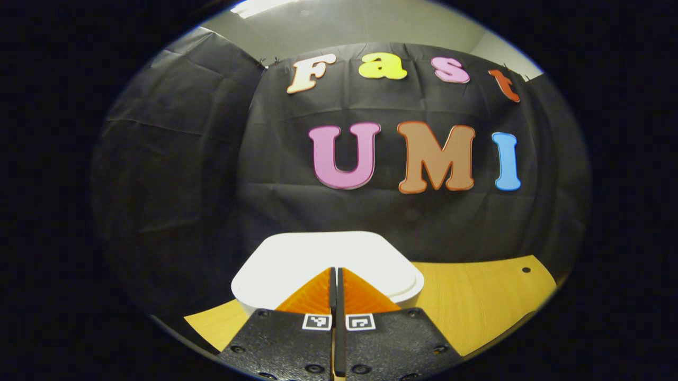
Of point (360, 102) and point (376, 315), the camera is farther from point (360, 102).
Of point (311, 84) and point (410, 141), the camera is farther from point (311, 84).
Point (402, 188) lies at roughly 605 millimeters from the camera.
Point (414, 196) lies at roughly 595 millimeters from the camera.
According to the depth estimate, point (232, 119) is 630 millimeters from the camera.
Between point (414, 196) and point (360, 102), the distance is 487 millimeters.
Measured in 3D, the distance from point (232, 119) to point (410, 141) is 816 millimeters.
